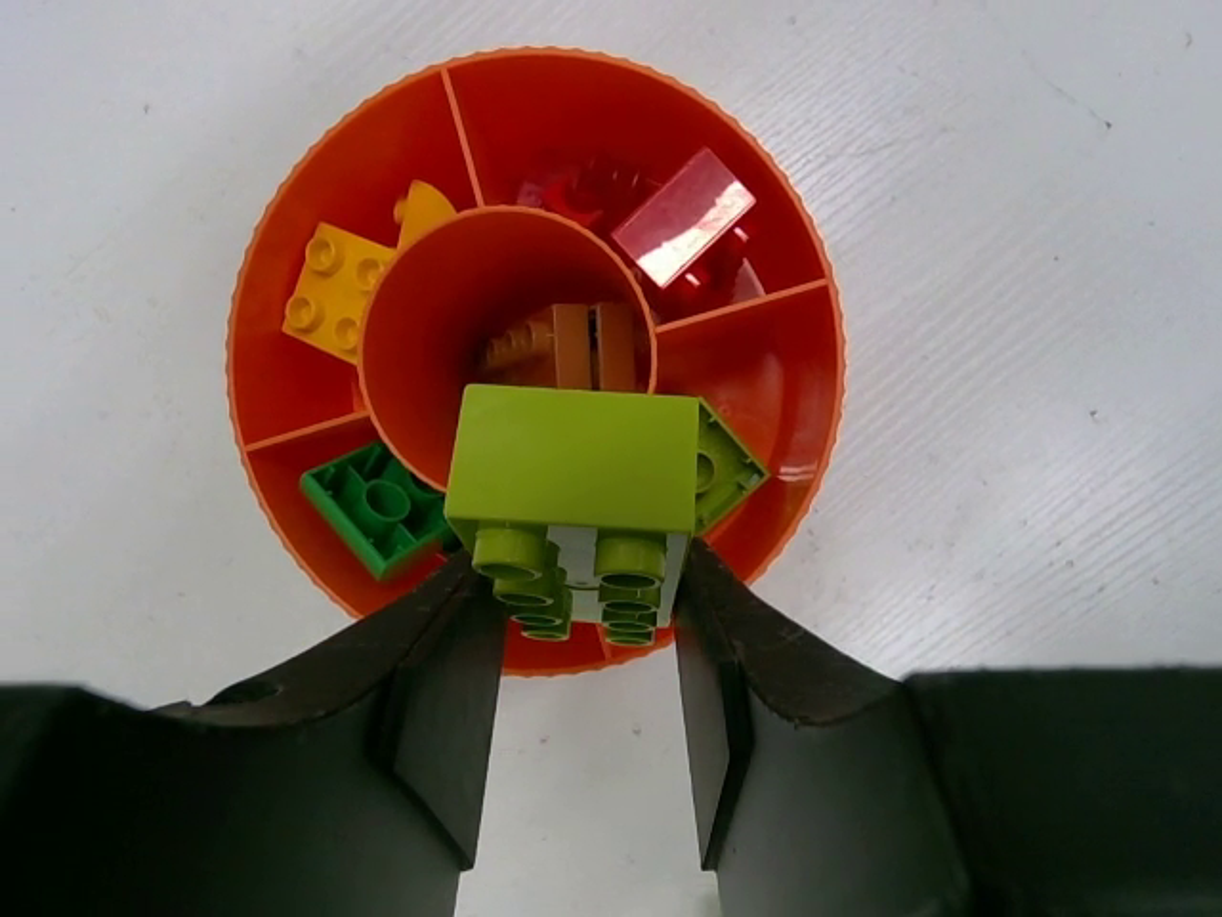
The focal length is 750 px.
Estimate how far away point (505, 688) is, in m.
0.278
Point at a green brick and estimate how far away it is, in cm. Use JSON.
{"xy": [388, 516], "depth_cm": 19.7}
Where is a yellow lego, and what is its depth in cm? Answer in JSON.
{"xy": [340, 268], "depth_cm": 19.1}
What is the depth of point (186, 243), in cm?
27.6
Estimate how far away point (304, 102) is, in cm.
27.0
